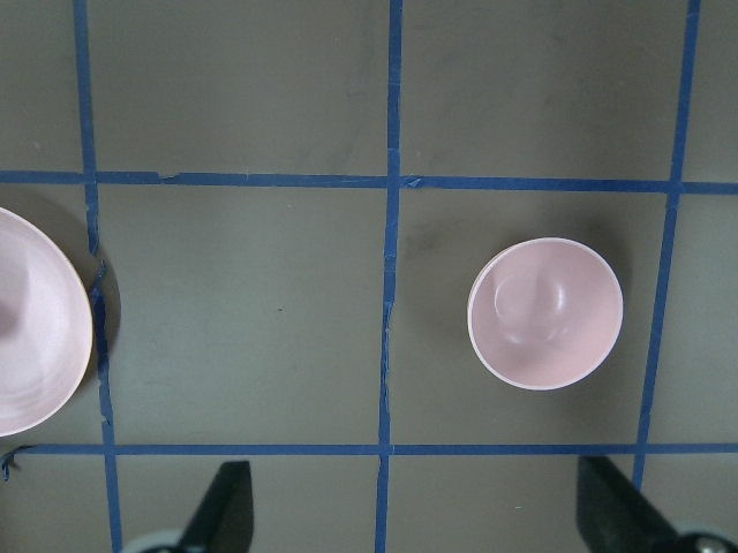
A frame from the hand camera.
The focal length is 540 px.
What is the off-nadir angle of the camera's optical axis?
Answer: ~11°
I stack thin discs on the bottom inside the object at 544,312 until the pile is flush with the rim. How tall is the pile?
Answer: ~48 mm
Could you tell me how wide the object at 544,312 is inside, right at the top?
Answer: ~111 mm
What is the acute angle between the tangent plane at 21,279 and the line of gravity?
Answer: ~88°
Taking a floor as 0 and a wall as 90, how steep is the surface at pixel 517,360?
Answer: ~65°
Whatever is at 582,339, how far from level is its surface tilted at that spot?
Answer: ~63°
